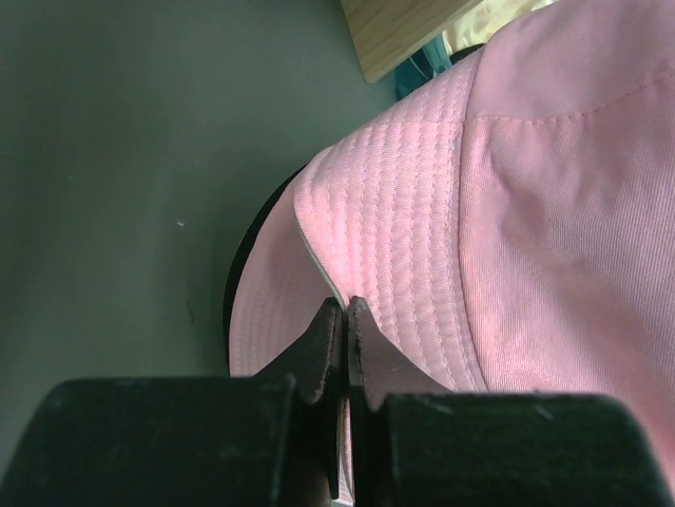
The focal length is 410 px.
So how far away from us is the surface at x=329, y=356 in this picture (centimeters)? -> about 9.2 centimetres
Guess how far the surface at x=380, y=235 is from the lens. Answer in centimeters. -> about 15.7 centimetres
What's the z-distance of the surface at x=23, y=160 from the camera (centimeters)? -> about 22.9 centimetres
